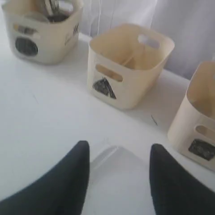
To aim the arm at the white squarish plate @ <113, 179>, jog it 13 millimeters left and 236 millimeters down.
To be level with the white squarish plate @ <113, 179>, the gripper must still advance 262 millimeters.
